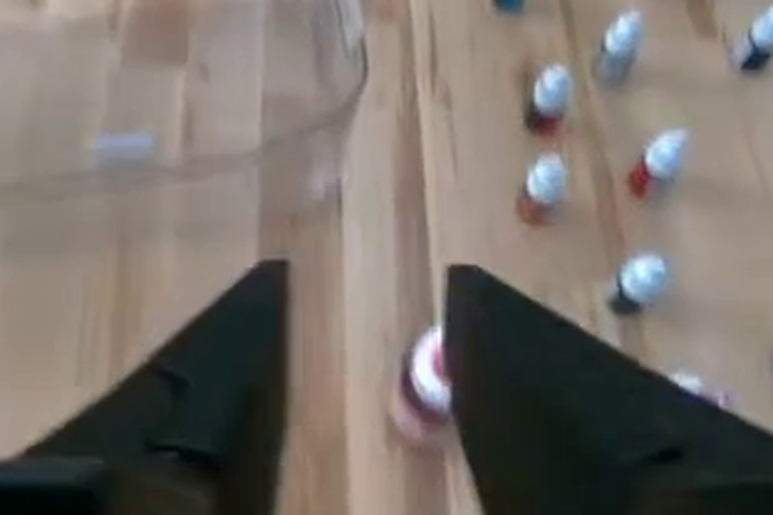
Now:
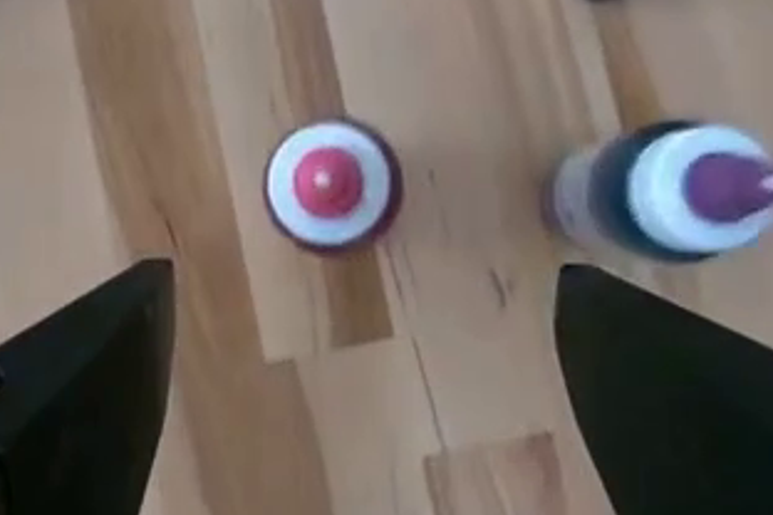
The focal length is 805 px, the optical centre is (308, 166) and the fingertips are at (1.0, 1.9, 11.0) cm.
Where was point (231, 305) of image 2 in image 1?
[333, 484]
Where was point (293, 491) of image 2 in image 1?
out of view
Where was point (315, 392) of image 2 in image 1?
out of view
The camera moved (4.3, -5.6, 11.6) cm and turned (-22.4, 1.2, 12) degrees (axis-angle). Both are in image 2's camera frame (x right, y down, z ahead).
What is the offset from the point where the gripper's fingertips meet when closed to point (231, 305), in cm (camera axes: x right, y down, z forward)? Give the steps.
Same point in image 1: (333, 484)
Lens distortion: small
Without the rotation = (333, 484) rotated by (22.4, -1.2, -12) degrees = (344, 147)
Shift in y = 147 - 305 = -158 px
Pixels from centre = 147 - 166 = -19 px
Depth = (focal length · move down - pixels from centre · move ahead) / shift = (805 · (-5.6) - (-19) · 11.6) / (-158) = (-4508 - (-220.4)) / (-158) = -4287.6 / (-158) = 27.1 cm
Right of the camera = (x - centre x) · depth / focal length = (231 - 308) · 27.1 / 805 = -2.6 cm
Down from the camera = (y - centre y) · depth / focal length = (305 - 166) · 27.1 / 805 = 4.7 cm
From the fingertips = (right, down, depth) - fingertips = (-2.6, 4.7, 27.1) - (1.0, 1.9, 11.0) = (-3.6, 2.8, 16.1) cm
If I closed now, would that point be between the fingertips? no
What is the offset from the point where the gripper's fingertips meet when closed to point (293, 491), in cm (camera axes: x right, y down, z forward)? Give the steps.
Same point in image 1: out of view, so can't triangulate
Depth by eye ≈ 26.4 cm
Right of the camera = (x - centre x) · depth / focal length = (293 - 308) · 26.4 / 805 = -0.5 cm
Down from the camera = (y - centre y) · depth / focal length = (491 - 166) · 26.4 / 805 = 10.7 cm
From the fingertips = (right, down, depth) - fingertips = (-0.5, 10.7, 26.4) - (1.0, 1.9, 11.0) = (-1.5, 8.8, 15.4) cm
If I closed now, would that point be between the fingertips? no
